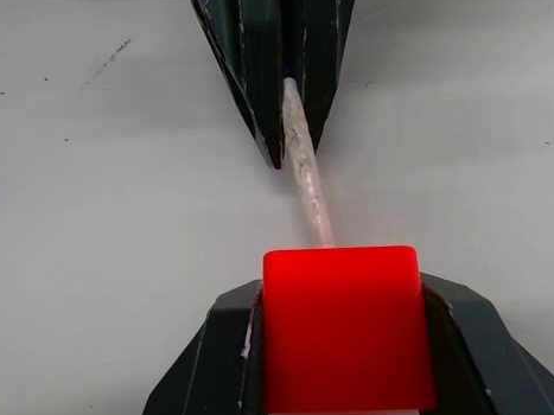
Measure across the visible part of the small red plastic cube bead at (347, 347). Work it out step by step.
True size ≈ 2.8 cm
Endpoints: (344, 248), (350, 414)
Apparent size = √((350 - 344)² + (414 - 248)²) = 166 px
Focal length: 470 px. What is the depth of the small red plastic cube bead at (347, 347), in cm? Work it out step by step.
Depth = focal length · true size / apparent size = 470 · 2.8 / 166 = 7.9 cm
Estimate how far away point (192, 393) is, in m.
0.063
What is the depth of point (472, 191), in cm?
11.0
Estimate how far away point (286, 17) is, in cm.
9.6
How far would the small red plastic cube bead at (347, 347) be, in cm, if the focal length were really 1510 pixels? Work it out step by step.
Depth = focal length · true size / apparent size = 1510 · 2.8 / 166 = 25.5 cm
